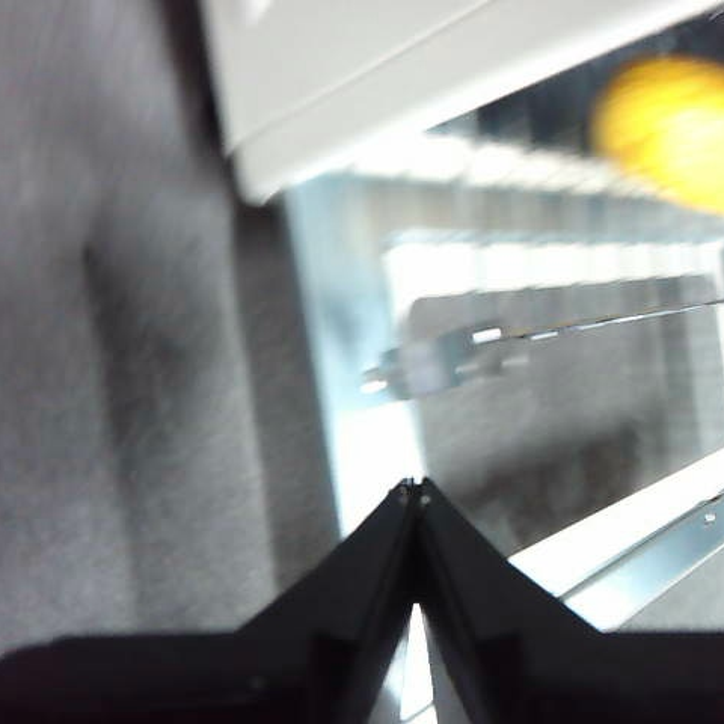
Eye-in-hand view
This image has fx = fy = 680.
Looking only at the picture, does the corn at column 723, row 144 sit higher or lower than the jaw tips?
higher
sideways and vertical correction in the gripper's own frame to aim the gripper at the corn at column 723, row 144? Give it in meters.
0.108 meters right, 0.058 meters up
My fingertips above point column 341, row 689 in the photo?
yes
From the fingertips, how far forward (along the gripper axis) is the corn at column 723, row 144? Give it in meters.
0.149 meters
